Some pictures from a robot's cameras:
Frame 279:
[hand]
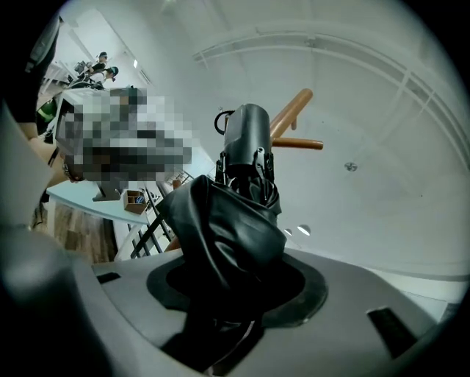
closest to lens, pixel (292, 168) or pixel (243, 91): pixel (243, 91)
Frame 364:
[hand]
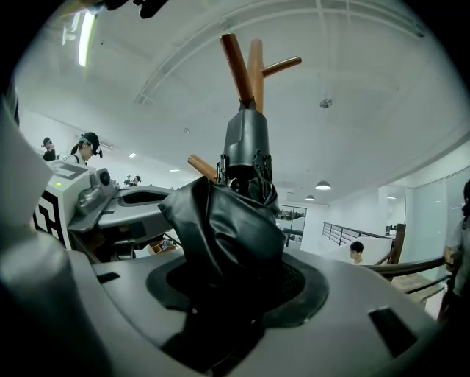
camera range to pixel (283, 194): 6.7 m
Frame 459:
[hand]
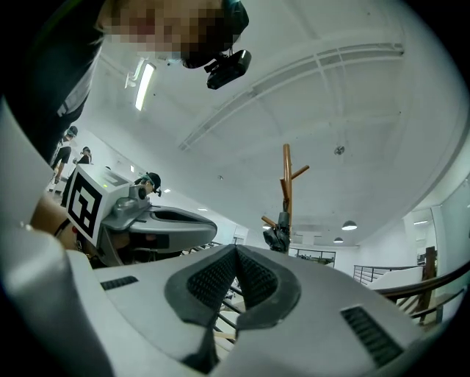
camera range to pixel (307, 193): 3.7 m
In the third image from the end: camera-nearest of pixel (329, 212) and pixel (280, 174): pixel (329, 212)
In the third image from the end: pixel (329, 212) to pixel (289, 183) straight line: 1.9 m
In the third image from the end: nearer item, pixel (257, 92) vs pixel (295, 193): pixel (257, 92)
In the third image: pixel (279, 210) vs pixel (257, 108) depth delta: 3.1 m
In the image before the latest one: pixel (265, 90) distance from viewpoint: 1.8 m
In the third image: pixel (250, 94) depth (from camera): 1.6 m
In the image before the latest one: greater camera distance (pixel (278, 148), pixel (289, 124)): pixel (278, 148)
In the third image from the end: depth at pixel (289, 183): 4.3 m
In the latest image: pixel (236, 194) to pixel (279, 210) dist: 2.2 m
